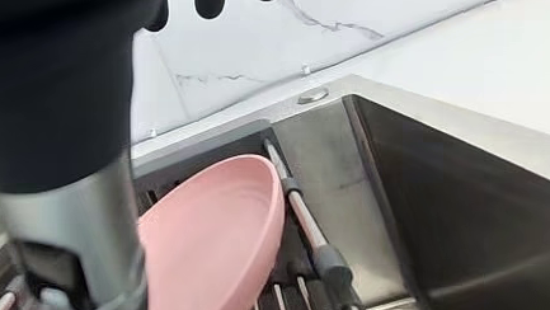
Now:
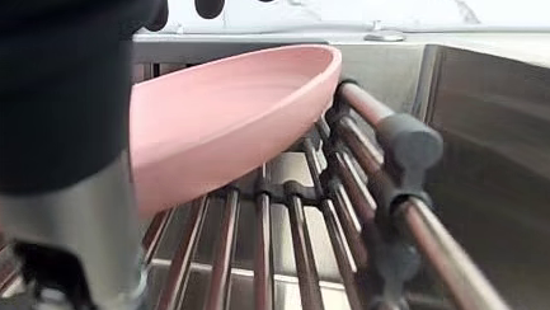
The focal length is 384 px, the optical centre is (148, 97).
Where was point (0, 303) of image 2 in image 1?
out of view
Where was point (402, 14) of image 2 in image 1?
[320, 53]
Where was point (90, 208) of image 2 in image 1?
on the gripper
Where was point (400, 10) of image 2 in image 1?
[318, 51]
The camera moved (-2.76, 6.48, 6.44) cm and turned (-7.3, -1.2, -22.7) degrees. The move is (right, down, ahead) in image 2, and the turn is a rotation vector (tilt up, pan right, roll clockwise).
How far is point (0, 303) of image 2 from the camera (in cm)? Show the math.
Match in image 1: out of view, so can't triangulate
Depth by eye: about 11.4 cm
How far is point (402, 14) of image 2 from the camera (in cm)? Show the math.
Match in image 1: (320, 53)
Lens distortion: small
Without the rotation = (320, 53) rotated by (7.3, 1.2, 22.7) degrees = (345, 77)
Disparity in y = 77 - 14 = 63 px
Pixels from centre = 77 - 97 = -20 px
Depth = (focal length * move down - pixels from centre * move ahead) / disparity = (384 * 6.48 - (-20) * 6.44) / 63 = (2488.32 - (-128.8)) / 63 = 2617.12 / 63 = 41.5 cm
